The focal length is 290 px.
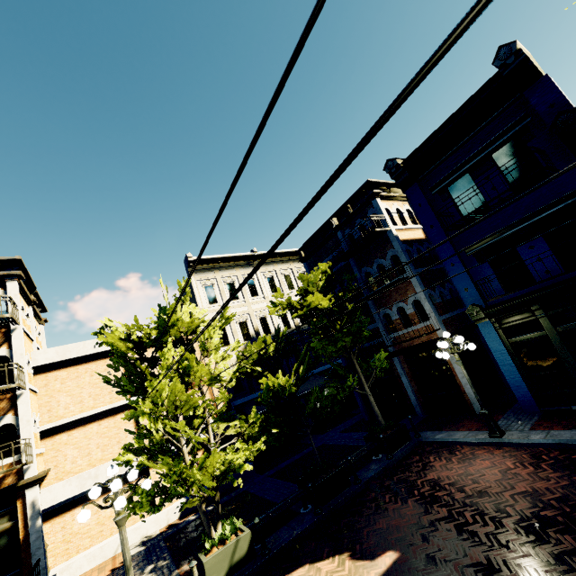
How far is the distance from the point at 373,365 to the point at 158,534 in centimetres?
1140

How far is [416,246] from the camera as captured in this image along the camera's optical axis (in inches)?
596

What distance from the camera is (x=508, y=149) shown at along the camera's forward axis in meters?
10.3

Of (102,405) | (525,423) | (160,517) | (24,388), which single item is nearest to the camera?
(525,423)

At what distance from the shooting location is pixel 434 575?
5.51m

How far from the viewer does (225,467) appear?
820 centimetres

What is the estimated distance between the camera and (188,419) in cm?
915

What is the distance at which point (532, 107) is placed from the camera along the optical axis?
951 cm

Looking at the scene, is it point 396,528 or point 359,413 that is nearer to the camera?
point 396,528

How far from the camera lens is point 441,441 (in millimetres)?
10836

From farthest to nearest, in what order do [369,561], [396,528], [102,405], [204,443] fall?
[102,405], [204,443], [396,528], [369,561]

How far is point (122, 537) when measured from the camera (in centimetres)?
641

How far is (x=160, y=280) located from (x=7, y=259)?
8.77m

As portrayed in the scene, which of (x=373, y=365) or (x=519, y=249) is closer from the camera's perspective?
(x=519, y=249)

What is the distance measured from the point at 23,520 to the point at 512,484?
14843 mm

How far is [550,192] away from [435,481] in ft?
32.5

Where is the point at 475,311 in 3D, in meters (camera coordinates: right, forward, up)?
(7.33, 11.25, -0.93)

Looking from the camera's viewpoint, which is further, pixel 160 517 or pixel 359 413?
pixel 359 413

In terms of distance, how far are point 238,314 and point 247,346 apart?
9.59 meters

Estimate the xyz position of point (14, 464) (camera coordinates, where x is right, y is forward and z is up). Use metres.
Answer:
(-9.44, 9.95, -6.11)

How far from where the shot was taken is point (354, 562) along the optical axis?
6582 millimetres

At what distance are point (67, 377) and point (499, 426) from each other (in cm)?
1822

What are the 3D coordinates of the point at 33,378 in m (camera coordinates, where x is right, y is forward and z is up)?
(-11.43, 12.95, -4.07)
